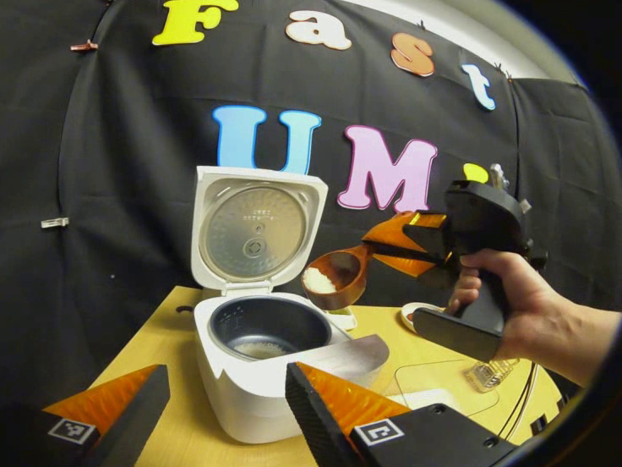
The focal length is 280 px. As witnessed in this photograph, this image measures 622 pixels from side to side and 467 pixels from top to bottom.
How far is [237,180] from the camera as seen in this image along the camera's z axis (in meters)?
0.406

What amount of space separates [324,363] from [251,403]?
0.351 feet

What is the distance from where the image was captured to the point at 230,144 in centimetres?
75.2

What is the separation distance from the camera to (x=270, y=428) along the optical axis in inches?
10.45

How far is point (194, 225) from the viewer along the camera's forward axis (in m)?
0.406

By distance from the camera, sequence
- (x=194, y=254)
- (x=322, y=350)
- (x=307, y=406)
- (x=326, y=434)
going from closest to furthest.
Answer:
(x=326, y=434)
(x=307, y=406)
(x=322, y=350)
(x=194, y=254)

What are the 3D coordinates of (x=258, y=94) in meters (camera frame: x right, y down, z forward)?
(-0.128, -0.491, 0.729)

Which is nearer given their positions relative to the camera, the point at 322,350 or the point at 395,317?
the point at 322,350

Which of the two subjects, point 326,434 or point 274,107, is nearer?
point 326,434

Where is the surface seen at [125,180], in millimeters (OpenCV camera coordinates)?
(-573, -205, 695)

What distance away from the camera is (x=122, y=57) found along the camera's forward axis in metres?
0.563

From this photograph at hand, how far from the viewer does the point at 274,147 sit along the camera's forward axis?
2.572 ft

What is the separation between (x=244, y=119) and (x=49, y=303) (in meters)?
0.943

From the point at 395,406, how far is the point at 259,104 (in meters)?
0.856

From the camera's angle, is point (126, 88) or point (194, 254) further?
point (126, 88)

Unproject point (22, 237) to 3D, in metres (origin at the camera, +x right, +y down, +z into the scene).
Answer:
(-0.788, -0.002, 0.428)

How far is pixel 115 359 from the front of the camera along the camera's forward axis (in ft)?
1.234

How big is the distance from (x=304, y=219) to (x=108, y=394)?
1.497ft

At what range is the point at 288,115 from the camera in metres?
0.768

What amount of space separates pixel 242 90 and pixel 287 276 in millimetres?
641

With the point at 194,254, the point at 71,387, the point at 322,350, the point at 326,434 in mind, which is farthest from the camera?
the point at 71,387

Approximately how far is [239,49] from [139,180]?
604mm

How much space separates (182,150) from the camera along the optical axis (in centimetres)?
72.1
